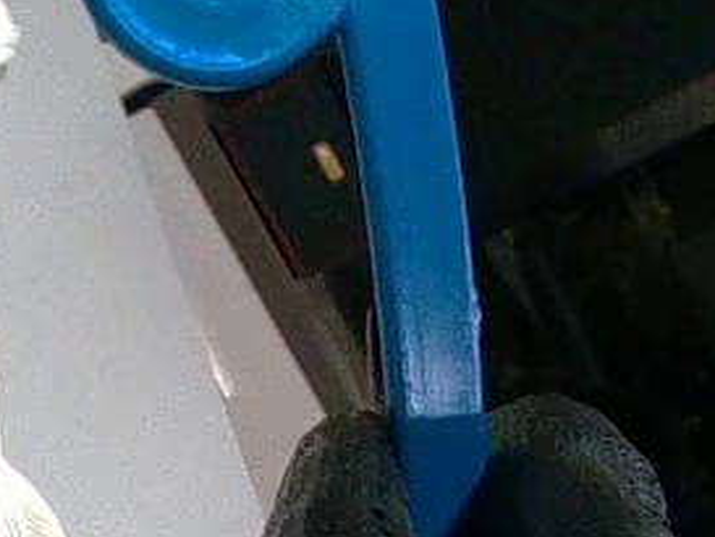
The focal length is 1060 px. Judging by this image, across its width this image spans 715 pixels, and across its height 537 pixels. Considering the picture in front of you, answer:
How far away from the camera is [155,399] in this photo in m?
0.589

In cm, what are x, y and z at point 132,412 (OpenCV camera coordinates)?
(-11.9, 7.7, 55.0)

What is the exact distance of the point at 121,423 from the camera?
535 mm

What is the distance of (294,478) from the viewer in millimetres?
80

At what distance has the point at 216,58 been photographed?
0.079m

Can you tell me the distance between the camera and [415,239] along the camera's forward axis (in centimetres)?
8.0

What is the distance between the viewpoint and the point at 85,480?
46.6 centimetres

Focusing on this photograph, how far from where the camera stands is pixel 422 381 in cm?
8.1

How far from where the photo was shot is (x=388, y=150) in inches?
3.14

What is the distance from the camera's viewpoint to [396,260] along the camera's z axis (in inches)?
3.16

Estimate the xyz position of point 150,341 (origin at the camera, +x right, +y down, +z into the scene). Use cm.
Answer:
(-12.2, 4.4, 62.1)
